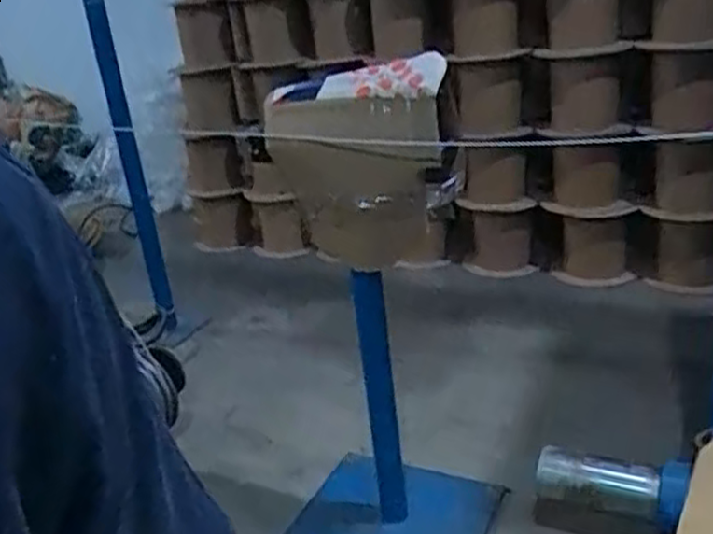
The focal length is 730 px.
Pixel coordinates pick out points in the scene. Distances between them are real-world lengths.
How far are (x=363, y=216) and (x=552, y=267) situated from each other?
1.700 meters

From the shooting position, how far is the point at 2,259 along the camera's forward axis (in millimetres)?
228

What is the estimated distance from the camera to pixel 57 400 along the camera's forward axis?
0.777 feet

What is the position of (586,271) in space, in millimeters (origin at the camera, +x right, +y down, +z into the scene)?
(882, 16, 2802)

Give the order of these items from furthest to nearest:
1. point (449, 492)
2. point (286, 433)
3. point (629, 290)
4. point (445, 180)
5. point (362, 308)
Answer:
point (629, 290)
point (286, 433)
point (449, 492)
point (362, 308)
point (445, 180)

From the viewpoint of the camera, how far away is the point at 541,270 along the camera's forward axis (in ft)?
9.512

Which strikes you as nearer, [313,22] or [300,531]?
[300,531]

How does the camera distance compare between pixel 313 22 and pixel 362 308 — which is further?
pixel 313 22

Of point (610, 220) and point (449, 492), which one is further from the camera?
point (610, 220)

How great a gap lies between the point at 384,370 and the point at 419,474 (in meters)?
0.414

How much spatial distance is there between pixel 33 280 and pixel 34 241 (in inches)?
0.58

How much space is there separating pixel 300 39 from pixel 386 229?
169.4cm

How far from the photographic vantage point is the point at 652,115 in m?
2.370

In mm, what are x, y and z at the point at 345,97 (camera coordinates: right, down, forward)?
(-19, -299, 1291)

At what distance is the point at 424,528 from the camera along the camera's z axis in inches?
69.61

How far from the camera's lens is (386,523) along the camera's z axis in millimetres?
1789

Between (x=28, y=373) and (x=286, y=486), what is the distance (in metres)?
1.855

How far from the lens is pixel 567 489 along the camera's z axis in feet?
4.675

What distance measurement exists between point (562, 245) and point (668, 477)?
1526mm

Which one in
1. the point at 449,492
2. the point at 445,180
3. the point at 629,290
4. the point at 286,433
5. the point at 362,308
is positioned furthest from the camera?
the point at 629,290

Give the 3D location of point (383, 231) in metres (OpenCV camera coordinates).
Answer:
(0.050, -0.067, 1.364)

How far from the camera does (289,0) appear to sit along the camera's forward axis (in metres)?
2.731

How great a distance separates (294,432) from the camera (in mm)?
2198
